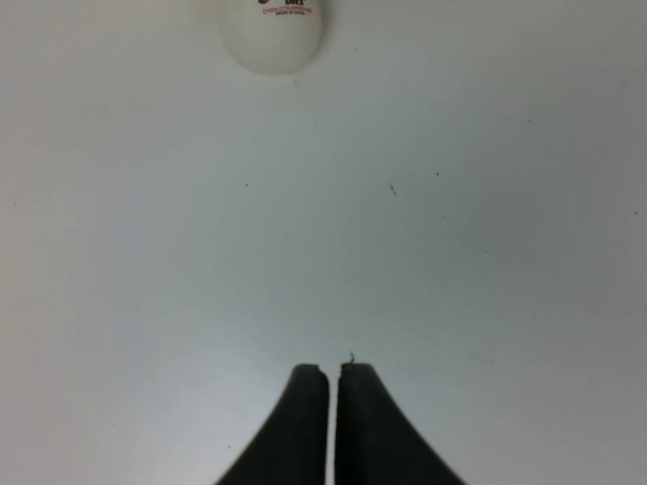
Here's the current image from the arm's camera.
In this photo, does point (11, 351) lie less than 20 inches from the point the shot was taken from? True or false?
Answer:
true
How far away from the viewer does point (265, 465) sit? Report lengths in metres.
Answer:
0.081 metres
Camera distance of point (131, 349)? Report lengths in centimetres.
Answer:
25.9 centimetres
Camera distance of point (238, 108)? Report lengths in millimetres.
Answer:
266 millimetres
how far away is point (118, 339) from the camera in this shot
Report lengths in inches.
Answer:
10.2 inches
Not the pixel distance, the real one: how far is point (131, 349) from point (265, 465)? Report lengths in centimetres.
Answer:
19.2 centimetres
